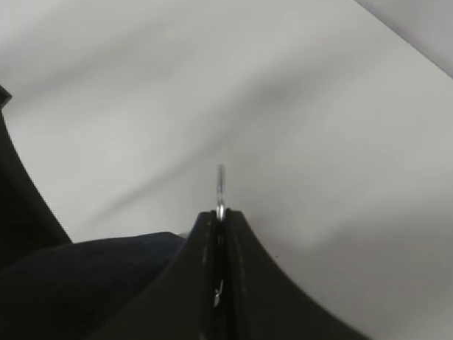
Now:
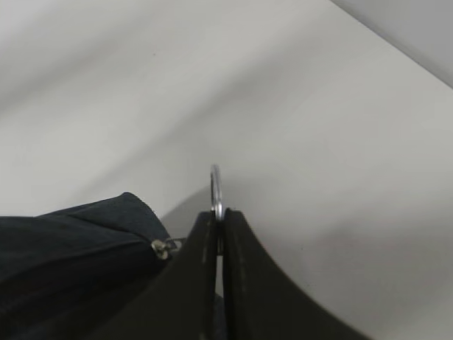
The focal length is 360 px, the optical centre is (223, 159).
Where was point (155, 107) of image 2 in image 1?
[180, 107]
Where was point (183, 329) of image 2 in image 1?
on the gripper
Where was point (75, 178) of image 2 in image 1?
[98, 173]
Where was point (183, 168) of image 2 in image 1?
[208, 171]
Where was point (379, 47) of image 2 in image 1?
[411, 61]
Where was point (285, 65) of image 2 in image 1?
[314, 72]
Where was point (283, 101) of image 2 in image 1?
[312, 109]
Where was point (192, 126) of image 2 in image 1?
[218, 129]
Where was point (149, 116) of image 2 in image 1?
[175, 116]
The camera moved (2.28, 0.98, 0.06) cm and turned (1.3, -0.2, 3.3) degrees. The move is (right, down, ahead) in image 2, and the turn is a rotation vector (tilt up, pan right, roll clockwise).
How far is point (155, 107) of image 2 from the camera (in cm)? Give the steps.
In image 1: (180, 107)
Lens distortion: small
Without the rotation = (180, 107) rotated by (-1.3, 0.2, -3.3) degrees = (179, 118)
Disparity in x = 179 − 155 = 24 px
Pixels from centre = 179 − 223 = -44 px
Depth = (focal length × move right − pixels from centre × move ahead) ÷ disparity = (360 × 2.28 − (-44) × 0.06) ÷ 24 = (820.8 − (-2.64)) ÷ 24 = 823.44 ÷ 24 = 34.3 cm
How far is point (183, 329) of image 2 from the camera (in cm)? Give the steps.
In image 1: it moves with the camera, so can't triangulate
Depth by eye ≈ 6.1 cm
